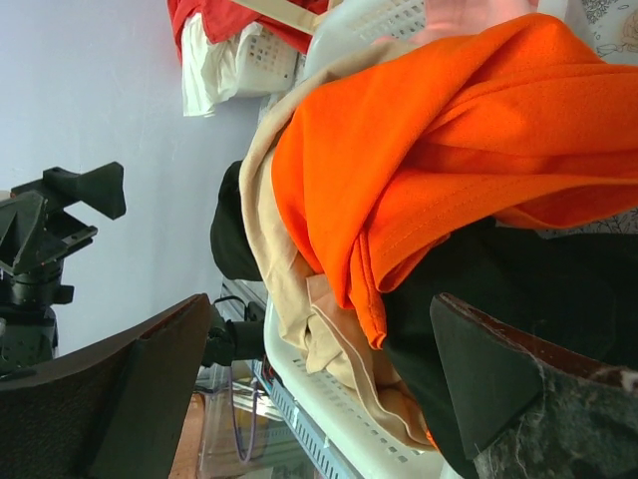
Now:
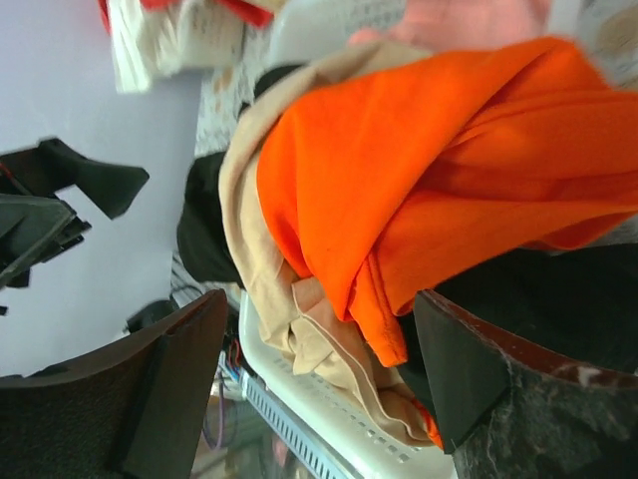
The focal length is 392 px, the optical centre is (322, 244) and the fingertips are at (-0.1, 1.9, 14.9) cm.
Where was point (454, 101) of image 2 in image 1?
[437, 81]
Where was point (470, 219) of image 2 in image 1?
[449, 191]
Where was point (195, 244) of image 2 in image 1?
[225, 241]
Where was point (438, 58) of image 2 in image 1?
[427, 45]
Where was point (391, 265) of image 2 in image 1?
[377, 241]
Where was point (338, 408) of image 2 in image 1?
[346, 408]
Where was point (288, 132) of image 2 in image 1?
[298, 125]
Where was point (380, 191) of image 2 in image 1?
[370, 171]
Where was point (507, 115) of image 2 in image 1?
[490, 91]
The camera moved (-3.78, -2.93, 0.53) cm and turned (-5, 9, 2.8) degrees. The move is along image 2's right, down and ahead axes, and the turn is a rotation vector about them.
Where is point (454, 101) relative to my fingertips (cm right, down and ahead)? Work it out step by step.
Match in image 1: (437, 81)
Lens distortion: small
Without the rotation = (437, 81) rotated by (5, -9, -2.8) degrees = (367, 41)
Parallax in x = 367 - 454 = -87 px
Pixels from centre = 367 - 322 = 45 px
Depth = (focal length * move right - pixels from centre * move ahead) / parallax = (392 * (-3.78) - 45 * 0.53) / (-87) = (-1481.76 - 23.85) / (-87) = -1505.61 / (-87) = 17.3 cm
Right of the camera = (x - centre x) * depth / focal length = (454 - 322) * 17.3 / 392 = 5.8 cm
Down from the camera = (y - centre y) * depth / focal length = (101 - 244) * 17.3 / 392 = -6.3 cm
From the fingertips = (right, down, depth) - fingertips = (5.8, -6.3, 17.3) - (-0.1, 1.9, 14.9) = (5.9, -8.2, 2.4) cm
Would the fingertips close on that exact spot? no
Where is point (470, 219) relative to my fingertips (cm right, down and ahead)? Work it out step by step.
Match in image 1: (449, 191)
Lens distortion: small
Without the rotation = (449, 191) rotated by (5, -9, -2.8) degrees = (382, 154)
Parallax in x = 382 - 470 = -88 px
Pixels from centre = 382 - 322 = 60 px
Depth = (focal length * move right - pixels from centre * move ahead) / parallax = (392 * (-3.78) - 60 * 0.53) / (-88) = (-1481.76 - 31.8) / (-88) = -1513.56 / (-88) = 17.2 cm
Right of the camera = (x - centre x) * depth / focal length = (470 - 322) * 17.2 / 392 = 6.5 cm
Down from the camera = (y - centre y) * depth / focal length = (219 - 244) * 17.2 / 392 = -1.1 cm
From the fingertips = (right, down, depth) - fingertips = (6.5, -1.1, 17.2) - (-0.1, 1.9, 14.9) = (6.6, -3.0, 2.3) cm
Would the fingertips close on that exact spot? no
